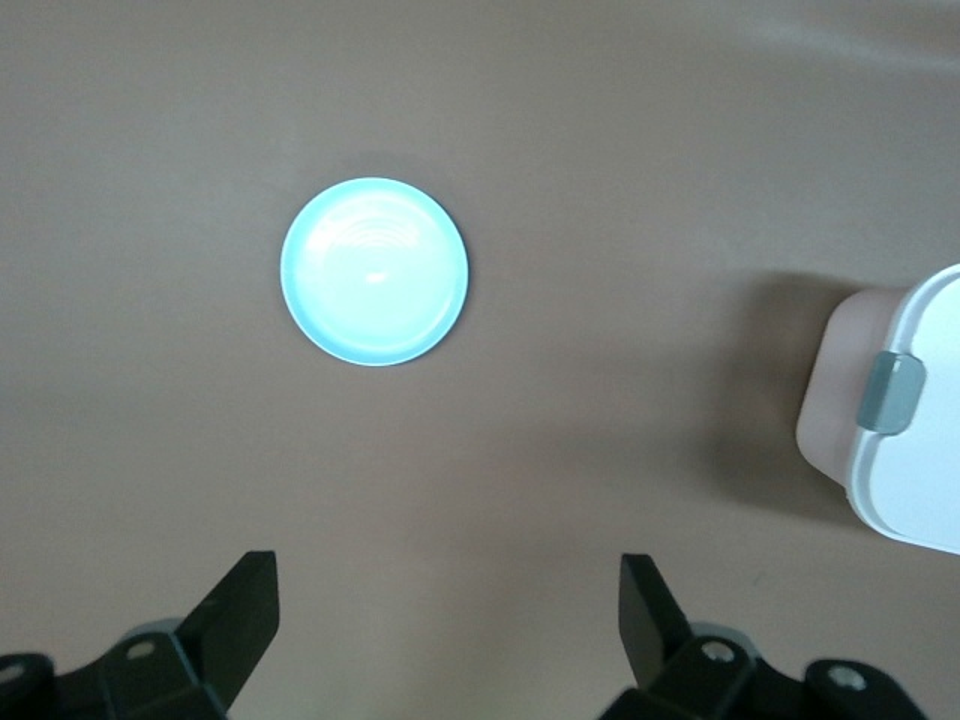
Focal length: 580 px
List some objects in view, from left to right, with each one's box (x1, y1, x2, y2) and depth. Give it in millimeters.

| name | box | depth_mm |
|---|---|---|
| light blue round lid | [280, 178, 468, 366] | 586 |
| white plastic food container | [796, 266, 960, 554] | 461 |

